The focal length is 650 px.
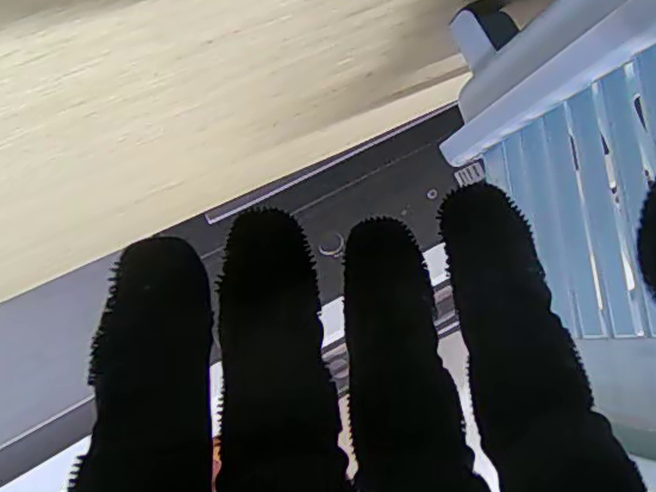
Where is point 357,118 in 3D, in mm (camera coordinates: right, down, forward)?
(22, -88, 447)

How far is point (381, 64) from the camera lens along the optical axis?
343 mm

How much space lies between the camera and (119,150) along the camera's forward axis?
0.954 ft

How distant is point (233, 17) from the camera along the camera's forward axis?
21.7cm

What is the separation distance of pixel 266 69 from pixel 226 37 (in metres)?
0.05

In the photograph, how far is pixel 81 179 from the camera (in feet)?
0.99

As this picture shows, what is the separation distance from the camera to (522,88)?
0.25 m

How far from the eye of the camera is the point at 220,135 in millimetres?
332

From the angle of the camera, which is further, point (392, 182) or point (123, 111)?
point (392, 182)

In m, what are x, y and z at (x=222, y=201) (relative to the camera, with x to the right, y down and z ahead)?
(-0.079, -0.034, 0.512)

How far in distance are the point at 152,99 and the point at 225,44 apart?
3.9 centimetres

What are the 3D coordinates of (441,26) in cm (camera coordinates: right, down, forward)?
(5.9, -11.2, 32.7)

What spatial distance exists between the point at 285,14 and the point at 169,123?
8.0 centimetres

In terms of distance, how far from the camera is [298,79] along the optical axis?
0.999 feet

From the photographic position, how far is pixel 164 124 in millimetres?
285

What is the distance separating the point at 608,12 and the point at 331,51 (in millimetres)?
128

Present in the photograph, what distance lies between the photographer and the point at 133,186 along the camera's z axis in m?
0.35

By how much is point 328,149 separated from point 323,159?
2.2 cm

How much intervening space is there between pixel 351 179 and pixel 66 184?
0.30 m

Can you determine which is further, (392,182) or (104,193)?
(392,182)
